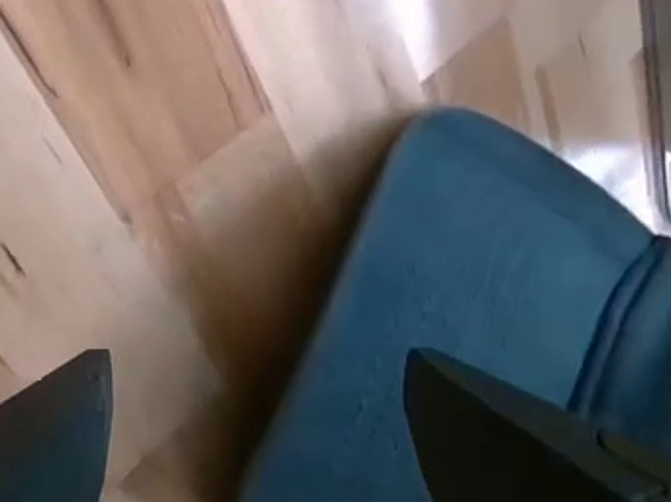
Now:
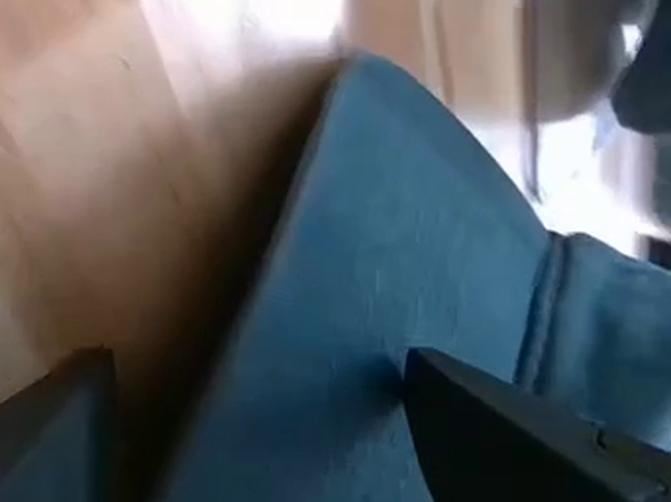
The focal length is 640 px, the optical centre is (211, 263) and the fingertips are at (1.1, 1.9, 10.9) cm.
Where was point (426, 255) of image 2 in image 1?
[481, 276]
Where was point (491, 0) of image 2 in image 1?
[601, 57]
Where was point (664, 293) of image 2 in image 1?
out of view
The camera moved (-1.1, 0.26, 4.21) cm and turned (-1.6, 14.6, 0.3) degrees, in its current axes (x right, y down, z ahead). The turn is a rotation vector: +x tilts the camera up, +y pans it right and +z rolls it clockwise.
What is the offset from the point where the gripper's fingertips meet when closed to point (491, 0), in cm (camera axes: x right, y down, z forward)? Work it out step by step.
Same point in image 1: (601, 57)
Lens distortion: small
Corrected for the turn = (601, 57) rotated by (1.6, -14.6, -0.3) degrees = (405, 59)
Shift in x = 405 - 491 = -86 px
Pixels from centre = 405 - 211 = 194 px
Depth = (focal length * move right - pixels from centre * move ahead) / shift = (640 * (-1.1) - 194 * 4.21) / (-86) = (-704 - 816.74) / (-86) = -1520.74 / (-86) = 17.7 cm
Right of the camera = (x - centre x) * depth / focal length = (491 - 211) * 17.7 / 640 = 7.7 cm
Down from the camera = (y - centre y) * depth / focal length = (0 - 263) * 17.7 / 640 = -7.3 cm
From the fingertips = (right, down, depth) - fingertips = (7.7, -7.3, 17.7) - (1.1, 1.9, 10.9) = (6.6, -9.2, 6.8) cm
Is that point where the fingertips would close? no
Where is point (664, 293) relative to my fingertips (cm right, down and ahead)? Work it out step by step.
Same point in image 1: out of view, so can't triangulate
Depth ~ 13.9 cm
Right of the camera ~ 10.0 cm
Down from the camera ~ 0.7 cm
From the fingertips = (right, down, depth) - fingertips = (10.0, 0.7, 13.9) - (1.1, 1.9, 10.9) = (8.9, -1.2, 3.0) cm
Is that point where the fingertips would close? no
